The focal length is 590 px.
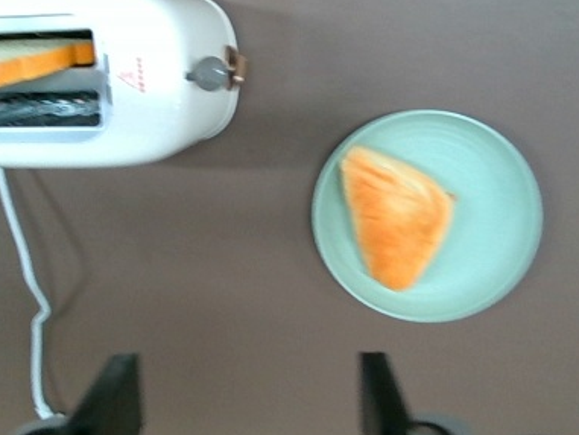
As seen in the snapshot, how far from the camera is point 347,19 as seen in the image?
0.514 meters

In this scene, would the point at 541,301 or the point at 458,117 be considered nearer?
the point at 458,117

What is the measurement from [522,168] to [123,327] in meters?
0.435

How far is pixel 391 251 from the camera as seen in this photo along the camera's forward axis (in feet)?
1.746

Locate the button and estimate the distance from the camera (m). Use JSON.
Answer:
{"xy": [207, 73], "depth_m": 0.402}

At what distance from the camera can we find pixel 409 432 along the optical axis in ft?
0.346

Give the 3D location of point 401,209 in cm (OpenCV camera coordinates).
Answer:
(9.8, -0.8, 51.1)

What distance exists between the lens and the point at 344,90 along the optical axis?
533 mm

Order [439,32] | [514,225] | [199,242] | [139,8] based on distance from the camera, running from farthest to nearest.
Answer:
[199,242] > [514,225] > [439,32] > [139,8]

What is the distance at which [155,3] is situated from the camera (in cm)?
38.8

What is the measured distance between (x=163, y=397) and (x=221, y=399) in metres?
0.065

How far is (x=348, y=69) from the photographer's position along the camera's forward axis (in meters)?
0.527

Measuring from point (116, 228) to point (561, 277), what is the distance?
44.0cm

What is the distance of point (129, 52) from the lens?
38.7 centimetres

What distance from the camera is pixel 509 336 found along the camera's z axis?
1.904ft

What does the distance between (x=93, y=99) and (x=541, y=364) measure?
18.89 inches

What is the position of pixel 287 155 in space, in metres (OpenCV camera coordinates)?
(-0.001, -0.060, 0.560)

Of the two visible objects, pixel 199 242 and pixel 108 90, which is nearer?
pixel 108 90

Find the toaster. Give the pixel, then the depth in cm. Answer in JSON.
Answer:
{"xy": [72, 78], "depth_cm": 40.5}
